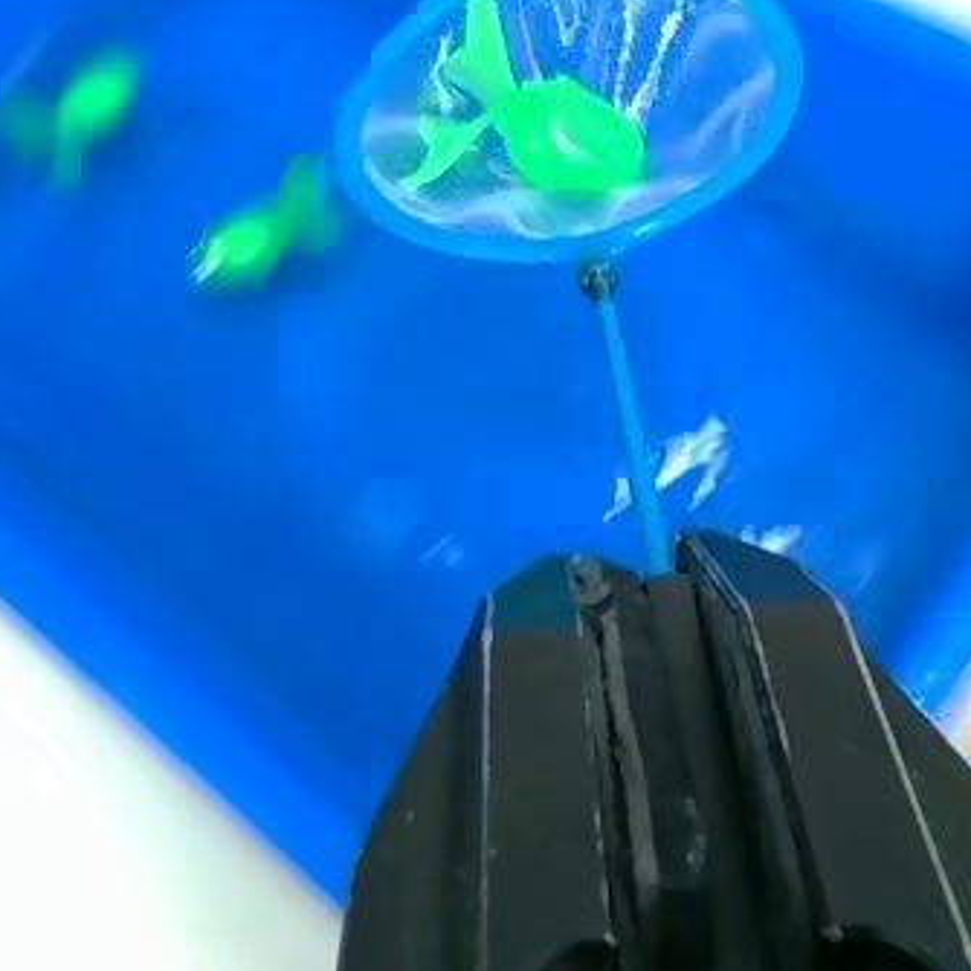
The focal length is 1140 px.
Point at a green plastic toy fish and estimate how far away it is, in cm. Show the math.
Pixel: (572, 146)
Opposite edges: (460, 86), (641, 136)
Size in the image = sqrt((641 - 460)^2 + (136 - 86)^2) = 188 px
Physical size ≈ 3.3 cm
Depth = focal length * physical size / size in the image = 1140 * 3.3 / 188 = 20.0 cm
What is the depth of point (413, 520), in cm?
26.6
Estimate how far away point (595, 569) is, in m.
0.084
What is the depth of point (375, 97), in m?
0.198
